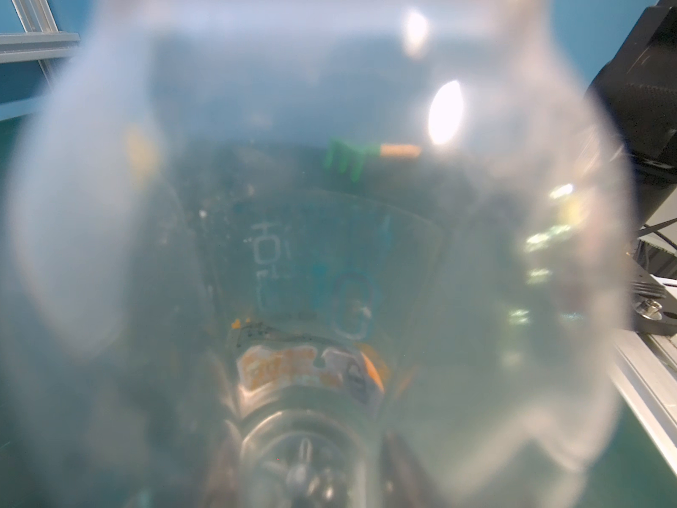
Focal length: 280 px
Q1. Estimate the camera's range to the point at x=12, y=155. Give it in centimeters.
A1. approx. 26.4 cm

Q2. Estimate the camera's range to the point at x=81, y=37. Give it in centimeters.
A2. approx. 46.2 cm

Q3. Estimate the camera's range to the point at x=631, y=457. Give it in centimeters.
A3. approx. 14.4 cm

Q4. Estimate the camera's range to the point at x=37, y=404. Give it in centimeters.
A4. approx. 10.1 cm

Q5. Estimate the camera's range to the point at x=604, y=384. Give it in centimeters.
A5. approx. 16.2 cm

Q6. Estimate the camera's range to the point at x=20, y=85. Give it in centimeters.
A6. approx. 40.6 cm

